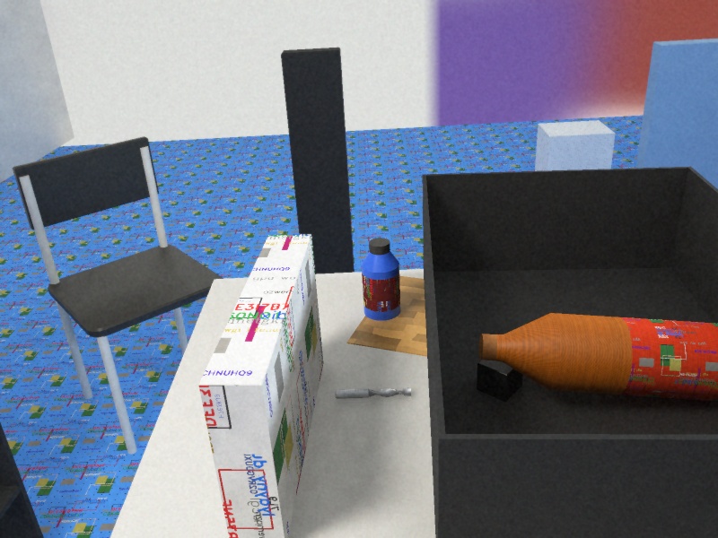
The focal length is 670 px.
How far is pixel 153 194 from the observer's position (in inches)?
89.29

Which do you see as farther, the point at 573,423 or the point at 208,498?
the point at 573,423

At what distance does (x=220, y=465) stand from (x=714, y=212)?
0.732 metres

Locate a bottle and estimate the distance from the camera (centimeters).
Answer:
[380, 282], 94.7 centimeters

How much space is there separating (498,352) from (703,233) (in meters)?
0.410

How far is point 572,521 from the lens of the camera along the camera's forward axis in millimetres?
530

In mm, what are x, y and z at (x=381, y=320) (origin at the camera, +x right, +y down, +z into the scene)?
(33, 75, 976)

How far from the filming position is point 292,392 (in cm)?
66.9

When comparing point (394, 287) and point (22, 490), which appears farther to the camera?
point (22, 490)

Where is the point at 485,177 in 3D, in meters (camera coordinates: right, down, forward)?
(0.194, -0.139, 1.023)

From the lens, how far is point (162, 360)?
100.39 inches

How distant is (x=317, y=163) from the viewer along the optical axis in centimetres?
204.9

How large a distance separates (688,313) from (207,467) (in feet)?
2.251

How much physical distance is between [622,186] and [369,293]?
42.1cm

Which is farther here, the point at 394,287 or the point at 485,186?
the point at 485,186

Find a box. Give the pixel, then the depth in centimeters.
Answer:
(266, 389), 55.6 centimeters

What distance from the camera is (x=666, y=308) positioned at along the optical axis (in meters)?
0.962

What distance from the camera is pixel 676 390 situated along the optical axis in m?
0.734

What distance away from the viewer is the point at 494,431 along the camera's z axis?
2.460 feet
